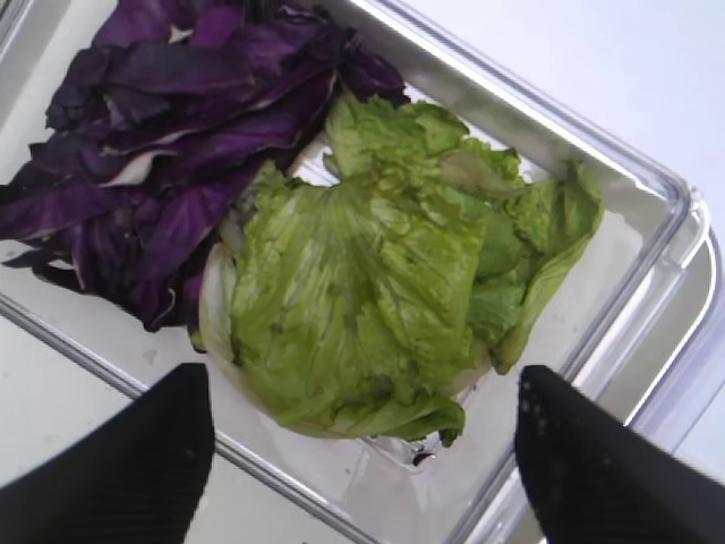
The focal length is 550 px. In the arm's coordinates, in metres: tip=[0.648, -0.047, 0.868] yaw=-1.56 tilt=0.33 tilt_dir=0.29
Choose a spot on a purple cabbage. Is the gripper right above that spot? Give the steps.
Purple cabbage: at (171, 135)
Spot straight below the gripper: (380, 343)
Gap right in the picture ≈ -0.067 m
Gap up in the picture ≈ 0.067 m
Picture right, in the arm's axes = (cos(yaw), sin(yaw)) = (cos(-1.56), sin(-1.56)) = (0.011, -1.000)
Picture up, in the arm's axes = (-sin(yaw), cos(yaw)) = (1.000, 0.011)
Move = gap right × picture right + gap up × picture up = -0.067 × (0.011, -1.000) + 0.067 × (1.000, 0.011) = (0.066, 0.068) m
New position = tip + move = (0.648, -0.047) + (0.066, 0.068) = (0.714, 0.021) m
Distance to move = √(0.066² + 0.068²) = 0.095 m
Lined up (within 0.02 m)? 0.095 ≥ 0.02, so no
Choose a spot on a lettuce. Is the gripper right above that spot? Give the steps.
Lettuce: at (374, 295)
Spot straight below the gripper: (380, 343)
Gap right in the picture ≈ -0.002 m
Gap up in the picture ≈ 0.016 m
Picture right, in the arm's axes = (cos(yaw), sin(yaw)) = (cos(-1.56), sin(-1.56)) = (0.011, -1.000)
Picture up, in the arm's axes = (-sin(yaw), cos(yaw)) = (1.000, 0.011)
Move = gap right × picture right + gap up × picture up = -0.002 × (0.011, -1.000) + 0.016 × (1.000, 0.011) = (0.016, 0.002) m
New position = tip + move = (0.648, -0.047) + (0.016, 0.002) = (0.664, -0.045) m
Distance to move = √(0.016² + 0.002²) = 0.016 m
Lined up (within 0.02 m)? 0.016 < 0.02, so yes
